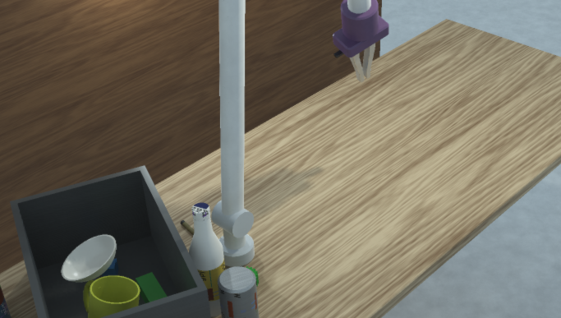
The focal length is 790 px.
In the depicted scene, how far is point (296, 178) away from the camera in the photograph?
1786mm

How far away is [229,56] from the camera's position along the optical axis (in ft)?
4.364

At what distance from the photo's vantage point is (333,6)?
242.0 centimetres

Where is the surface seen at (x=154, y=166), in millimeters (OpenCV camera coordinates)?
(-338, 20, 2133)

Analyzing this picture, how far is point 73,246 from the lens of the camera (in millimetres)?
1575

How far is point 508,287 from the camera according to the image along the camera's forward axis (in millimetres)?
2749

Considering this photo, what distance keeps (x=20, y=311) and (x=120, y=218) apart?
256 millimetres

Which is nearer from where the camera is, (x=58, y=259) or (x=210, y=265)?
(x=210, y=265)

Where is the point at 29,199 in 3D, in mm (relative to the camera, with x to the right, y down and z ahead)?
(-470, 75, 1482)

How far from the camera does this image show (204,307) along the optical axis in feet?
4.220

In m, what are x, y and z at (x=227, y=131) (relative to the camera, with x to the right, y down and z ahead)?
(-0.093, -0.049, 1.405)

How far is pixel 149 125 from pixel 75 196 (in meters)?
0.571

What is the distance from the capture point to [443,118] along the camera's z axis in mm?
1965

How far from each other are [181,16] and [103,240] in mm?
775

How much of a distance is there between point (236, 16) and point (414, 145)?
28.50 inches

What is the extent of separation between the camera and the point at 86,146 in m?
1.937

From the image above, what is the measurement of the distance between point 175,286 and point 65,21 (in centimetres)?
66.0

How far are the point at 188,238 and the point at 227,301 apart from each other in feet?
1.022

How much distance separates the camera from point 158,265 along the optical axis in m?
1.564
